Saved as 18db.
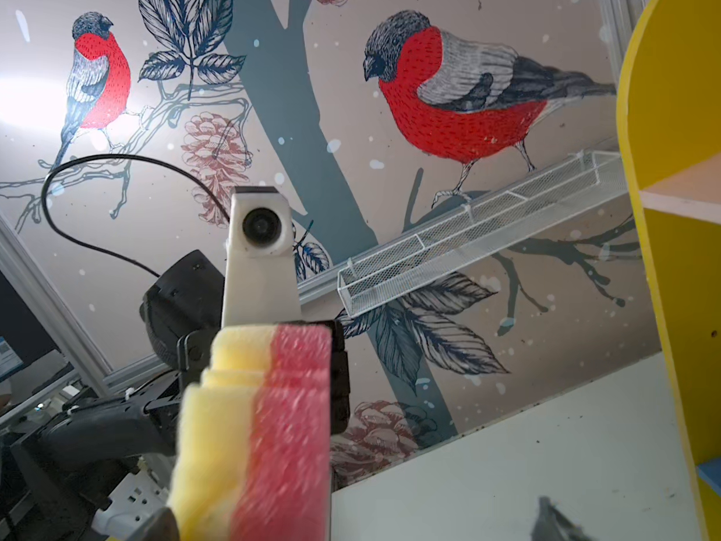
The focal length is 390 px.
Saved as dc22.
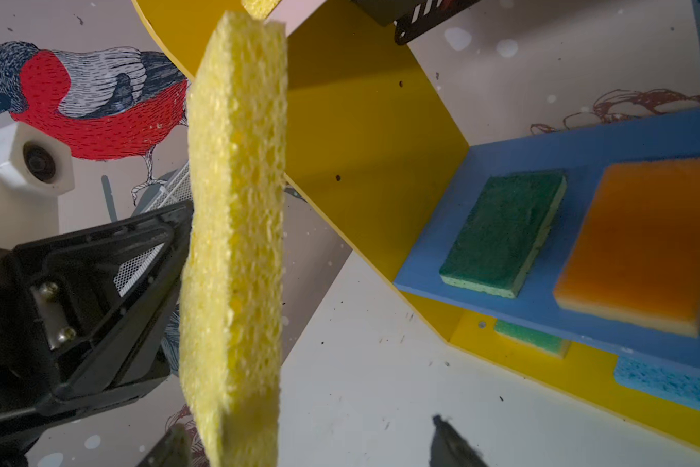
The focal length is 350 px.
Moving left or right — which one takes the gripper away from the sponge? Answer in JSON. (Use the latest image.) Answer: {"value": "left"}
